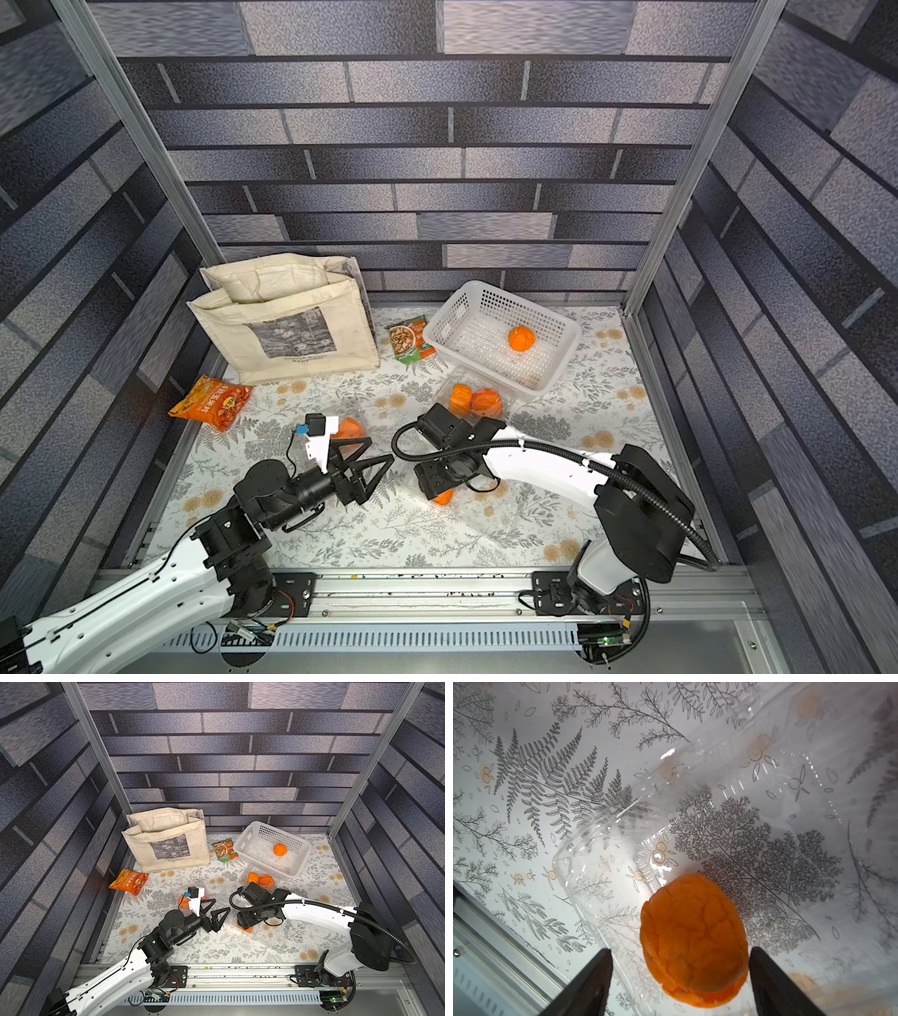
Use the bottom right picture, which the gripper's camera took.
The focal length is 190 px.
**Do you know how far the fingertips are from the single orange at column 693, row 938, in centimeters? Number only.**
1.6

